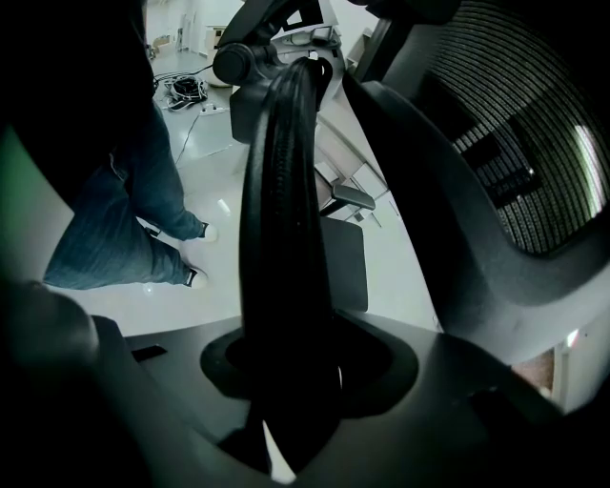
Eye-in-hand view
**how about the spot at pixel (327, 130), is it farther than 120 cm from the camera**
No

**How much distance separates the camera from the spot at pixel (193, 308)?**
~75.8 cm

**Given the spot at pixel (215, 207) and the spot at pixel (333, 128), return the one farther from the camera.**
The spot at pixel (215, 207)

